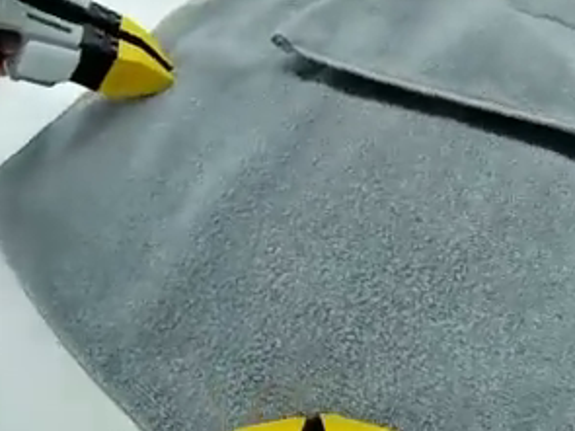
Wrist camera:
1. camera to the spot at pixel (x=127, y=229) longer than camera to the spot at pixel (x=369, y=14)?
no
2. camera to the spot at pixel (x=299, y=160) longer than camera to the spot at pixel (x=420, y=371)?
yes
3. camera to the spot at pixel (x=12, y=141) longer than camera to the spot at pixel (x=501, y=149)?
yes
